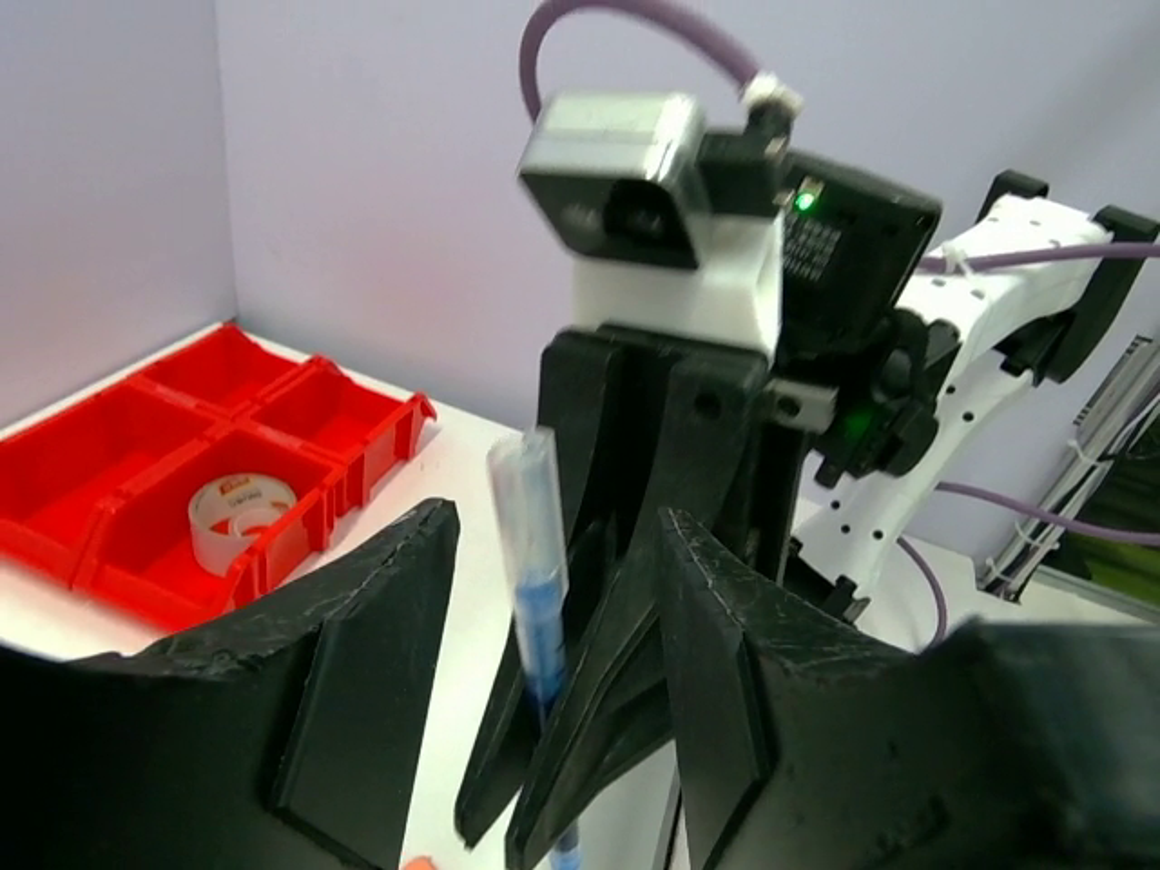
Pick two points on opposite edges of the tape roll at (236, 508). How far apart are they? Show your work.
Real span ≈ 8.7 cm
Opposite edges: (194, 551), (266, 477)
Span in pixels = √((266 − 194)² + (551 − 477)²) = 103 px
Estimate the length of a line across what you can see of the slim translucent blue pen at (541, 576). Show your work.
Real span ≈ 1.2 cm
Opposite edges: (510, 580), (566, 574)
Span in pixels = √((566 − 510)² + (580 − 574)²) = 56 px
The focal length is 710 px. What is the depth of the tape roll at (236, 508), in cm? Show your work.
Distance = focal length × real span ÷ span in pixels = 710 × 8.7 ÷ 103 = 60.0 cm
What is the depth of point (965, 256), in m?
0.361
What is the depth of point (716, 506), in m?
0.169
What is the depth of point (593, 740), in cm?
16.8
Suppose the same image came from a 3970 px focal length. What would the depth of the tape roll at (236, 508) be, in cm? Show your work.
Distance = focal length × real span ÷ span in pixels = 3970 × 8.7 ÷ 103 = 335.3 cm
